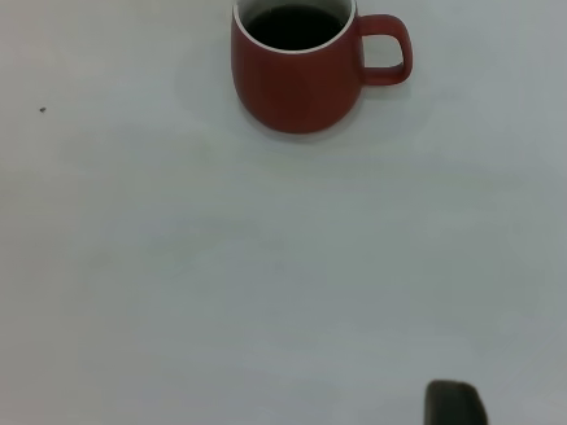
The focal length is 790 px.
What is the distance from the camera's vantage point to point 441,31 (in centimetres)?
63.0

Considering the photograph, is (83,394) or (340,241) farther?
(340,241)

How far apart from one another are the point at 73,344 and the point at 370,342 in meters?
0.189

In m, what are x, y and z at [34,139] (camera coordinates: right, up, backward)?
(-0.181, 0.053, -0.587)

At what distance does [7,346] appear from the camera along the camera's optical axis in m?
0.509

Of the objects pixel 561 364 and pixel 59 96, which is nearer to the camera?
pixel 561 364

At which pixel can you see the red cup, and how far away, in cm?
(299, 65), 50.5 cm

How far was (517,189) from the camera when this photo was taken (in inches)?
21.93

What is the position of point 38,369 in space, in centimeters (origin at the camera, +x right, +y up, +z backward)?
(-15.2, -9.8, -50.1)

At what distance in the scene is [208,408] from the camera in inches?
19.11

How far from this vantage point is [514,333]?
504 millimetres

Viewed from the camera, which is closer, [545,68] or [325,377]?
[325,377]

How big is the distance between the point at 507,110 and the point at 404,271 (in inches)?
6.28

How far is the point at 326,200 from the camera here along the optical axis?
55.6cm

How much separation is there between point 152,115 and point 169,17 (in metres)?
0.097

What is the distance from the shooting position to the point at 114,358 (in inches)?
19.81

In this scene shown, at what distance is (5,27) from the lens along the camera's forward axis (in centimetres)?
63.9

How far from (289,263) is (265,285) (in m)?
0.023
